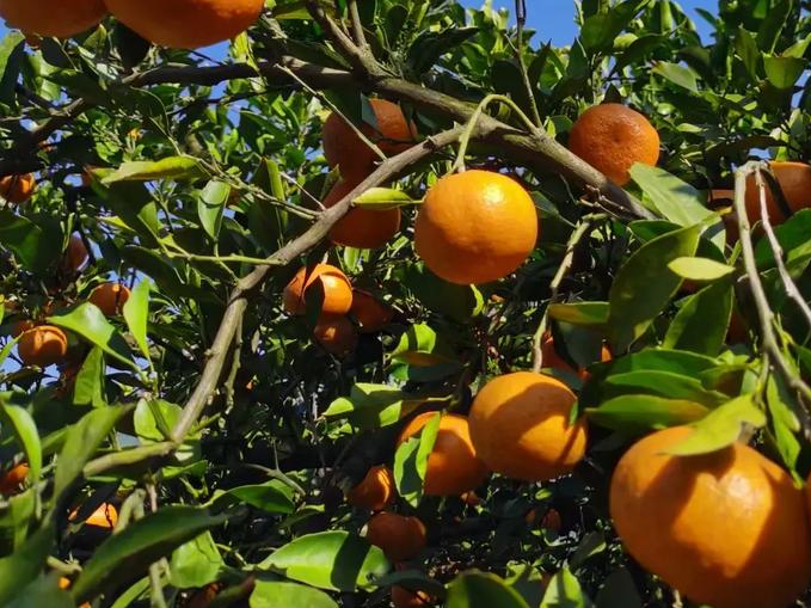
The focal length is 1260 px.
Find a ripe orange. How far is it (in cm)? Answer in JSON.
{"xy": [714, 526], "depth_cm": 41.5}
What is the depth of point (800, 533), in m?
0.428
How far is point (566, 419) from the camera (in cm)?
54.6
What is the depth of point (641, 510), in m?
0.434
